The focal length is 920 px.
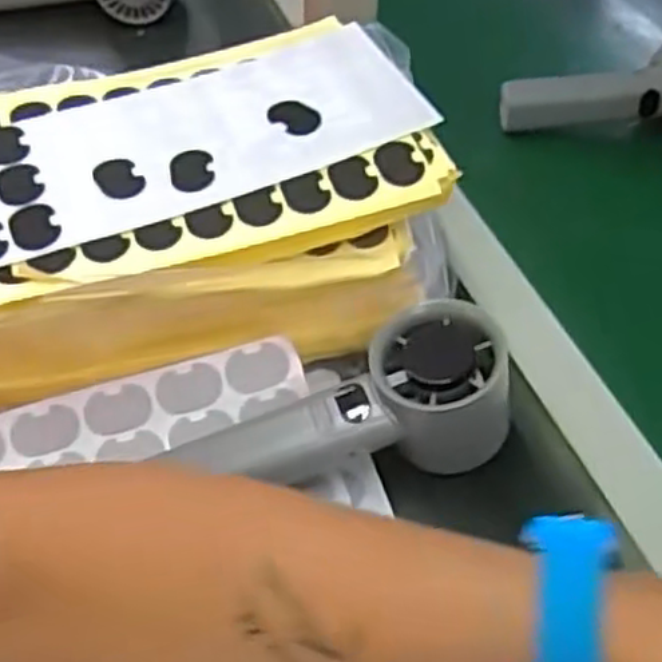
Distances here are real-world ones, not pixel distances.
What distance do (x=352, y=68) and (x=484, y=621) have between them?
0.29m

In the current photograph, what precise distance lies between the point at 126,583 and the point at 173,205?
180 millimetres

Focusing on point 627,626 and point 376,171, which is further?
point 376,171

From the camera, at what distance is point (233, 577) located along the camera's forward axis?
0.904ft

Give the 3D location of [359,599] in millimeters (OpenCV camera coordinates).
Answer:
(8, 79, 271)

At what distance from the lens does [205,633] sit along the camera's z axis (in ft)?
0.91

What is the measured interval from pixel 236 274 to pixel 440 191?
97 mm

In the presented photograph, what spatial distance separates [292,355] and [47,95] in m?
0.19

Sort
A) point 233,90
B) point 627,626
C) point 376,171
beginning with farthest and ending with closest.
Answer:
point 233,90 → point 376,171 → point 627,626

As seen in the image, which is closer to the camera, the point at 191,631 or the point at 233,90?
the point at 191,631

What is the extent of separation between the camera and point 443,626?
26.9 cm

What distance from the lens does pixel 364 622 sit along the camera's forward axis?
0.891 ft

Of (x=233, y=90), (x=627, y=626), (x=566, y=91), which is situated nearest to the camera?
(x=627, y=626)

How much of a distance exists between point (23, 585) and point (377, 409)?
15.4cm

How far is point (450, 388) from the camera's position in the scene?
1.216 feet

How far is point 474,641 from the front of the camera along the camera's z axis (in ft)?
0.88

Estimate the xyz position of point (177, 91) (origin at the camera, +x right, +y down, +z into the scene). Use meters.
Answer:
(-0.078, -0.123, 0.472)

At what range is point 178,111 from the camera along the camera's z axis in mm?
460

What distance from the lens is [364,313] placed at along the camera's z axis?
0.43m

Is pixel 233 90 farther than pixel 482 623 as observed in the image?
Yes

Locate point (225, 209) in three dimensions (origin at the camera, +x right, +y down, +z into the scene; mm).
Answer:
(-45, -53, 400)

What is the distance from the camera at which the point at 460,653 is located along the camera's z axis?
0.887 feet

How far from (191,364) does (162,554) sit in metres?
0.15
